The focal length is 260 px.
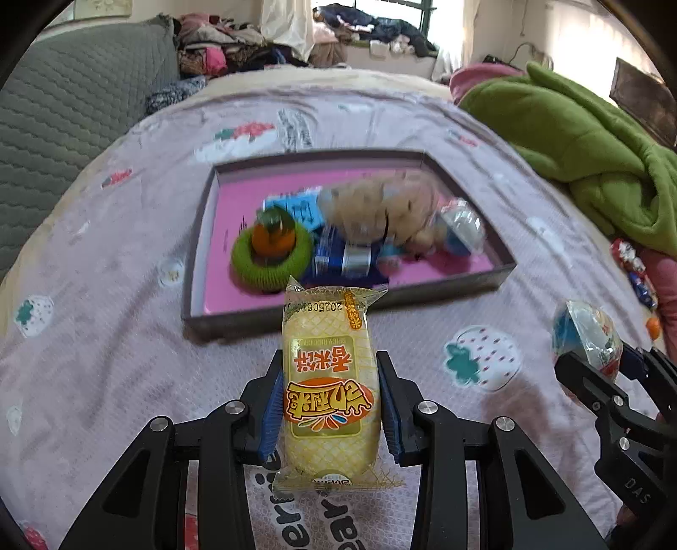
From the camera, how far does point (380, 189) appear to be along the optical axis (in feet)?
0.620

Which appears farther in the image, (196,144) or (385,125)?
(385,125)

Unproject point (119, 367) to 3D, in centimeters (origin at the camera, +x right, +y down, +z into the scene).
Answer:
(-17.9, 6.5, 15.6)

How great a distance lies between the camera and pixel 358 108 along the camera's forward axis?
1.671ft

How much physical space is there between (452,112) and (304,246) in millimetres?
647

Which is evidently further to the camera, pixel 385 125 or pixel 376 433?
pixel 385 125

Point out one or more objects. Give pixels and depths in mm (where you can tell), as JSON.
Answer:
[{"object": "pink-lined tray", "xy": [220, 271], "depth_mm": 226}, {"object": "pale purple bedspread", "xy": [106, 254]}, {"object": "plush bear", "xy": [381, 207], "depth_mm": 192}, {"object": "orange toy", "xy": [271, 250], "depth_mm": 218}, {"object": "grey quilted headboard", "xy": [64, 106]}, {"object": "yellow snack packet", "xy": [328, 381], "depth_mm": 99}]

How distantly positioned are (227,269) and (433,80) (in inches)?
119.58

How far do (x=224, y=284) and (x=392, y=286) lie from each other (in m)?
0.143

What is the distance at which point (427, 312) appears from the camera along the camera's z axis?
210 mm

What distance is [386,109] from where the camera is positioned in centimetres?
51.8

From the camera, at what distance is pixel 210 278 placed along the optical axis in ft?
0.721

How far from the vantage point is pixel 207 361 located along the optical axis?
176 millimetres

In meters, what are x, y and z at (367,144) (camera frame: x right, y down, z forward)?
(0.055, -0.248, 0.394)

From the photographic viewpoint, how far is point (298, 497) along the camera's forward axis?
12.6cm

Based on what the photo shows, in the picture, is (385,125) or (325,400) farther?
(385,125)

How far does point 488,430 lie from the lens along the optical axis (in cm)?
6.5
